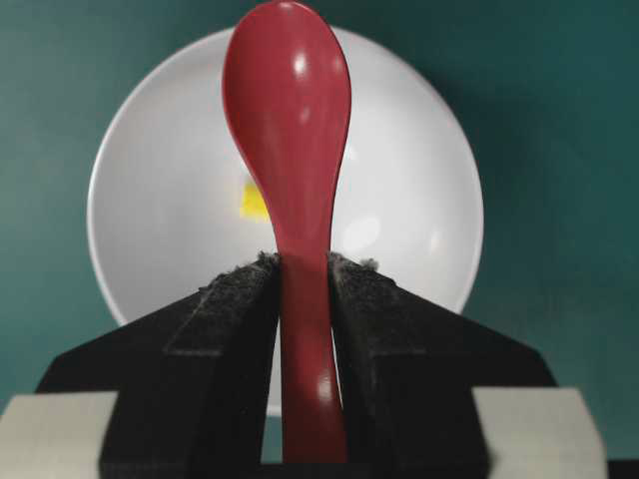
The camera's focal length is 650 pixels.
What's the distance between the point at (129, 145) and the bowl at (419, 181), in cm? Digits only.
12.3
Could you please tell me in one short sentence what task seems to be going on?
The gripper seems to be using a spoon to scoop a small yellow piece.
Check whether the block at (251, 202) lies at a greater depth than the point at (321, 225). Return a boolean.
true
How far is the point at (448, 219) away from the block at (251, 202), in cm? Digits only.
9.6
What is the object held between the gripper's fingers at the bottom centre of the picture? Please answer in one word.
Spoon
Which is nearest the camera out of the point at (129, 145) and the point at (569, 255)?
point at (129, 145)
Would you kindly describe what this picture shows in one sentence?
A gripper with black fingers holds a red spoon over a round white dish containing a small yellow piece, on a dark green surface.
